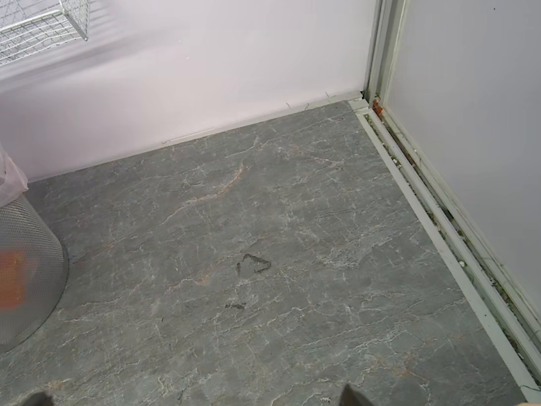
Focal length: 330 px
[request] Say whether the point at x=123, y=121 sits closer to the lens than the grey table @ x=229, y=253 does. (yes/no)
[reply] No.
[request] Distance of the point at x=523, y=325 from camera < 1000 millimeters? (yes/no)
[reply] Yes.
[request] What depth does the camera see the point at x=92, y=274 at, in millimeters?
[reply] About 485 millimeters from the camera.
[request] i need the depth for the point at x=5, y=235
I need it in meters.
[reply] 0.364 meters from the camera.
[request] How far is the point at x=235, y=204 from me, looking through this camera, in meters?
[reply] It's about 0.554 meters away.
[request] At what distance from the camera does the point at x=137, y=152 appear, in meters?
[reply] 0.659 meters.
